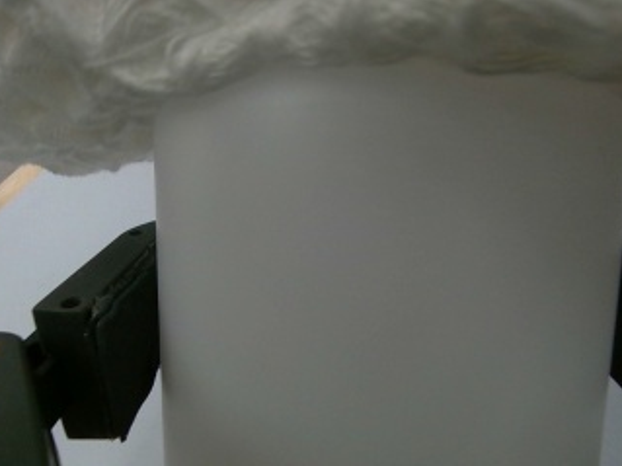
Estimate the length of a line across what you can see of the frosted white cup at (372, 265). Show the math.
Physical span ≈ 7.6 cm
Edge pixels: (158, 265), (619, 265)
Span in pixels = 619 - 158 = 461 px
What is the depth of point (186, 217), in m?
0.065
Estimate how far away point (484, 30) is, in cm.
5.2
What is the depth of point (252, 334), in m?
0.062
